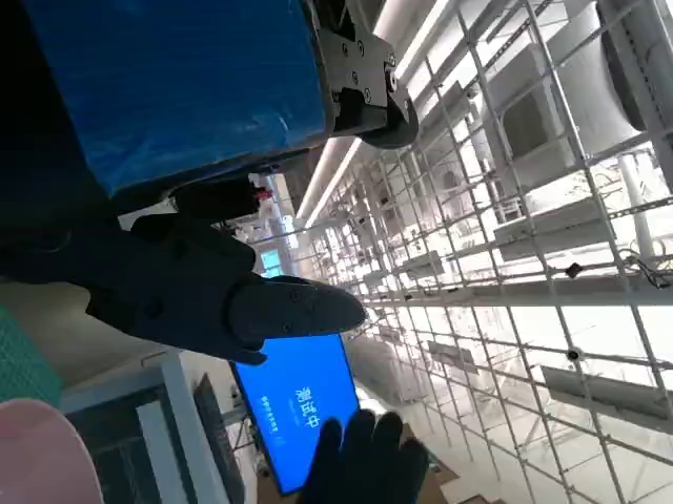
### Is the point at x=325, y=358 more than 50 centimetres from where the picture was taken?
yep

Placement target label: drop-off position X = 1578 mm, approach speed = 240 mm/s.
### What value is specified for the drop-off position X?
1578 mm

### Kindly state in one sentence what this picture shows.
The picture shows a close view of black robotic gripper parts in a brightly lit indoor workspace with a metal wire grid and a lit display.

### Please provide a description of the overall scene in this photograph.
The photograph shows a bright indoor space, viewed at a tilted angle, with black robotic gripper parts and a blue-covered object in the foreground. A metal wire grid extends along the right side, with pale equipment visible behind it. A lit display, a dark hand-like shape and a rounded pink object appear in the lower part of the view.

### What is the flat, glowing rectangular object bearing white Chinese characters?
A display screen

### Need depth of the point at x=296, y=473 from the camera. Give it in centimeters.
Its depth is about 125.6 centimetres.

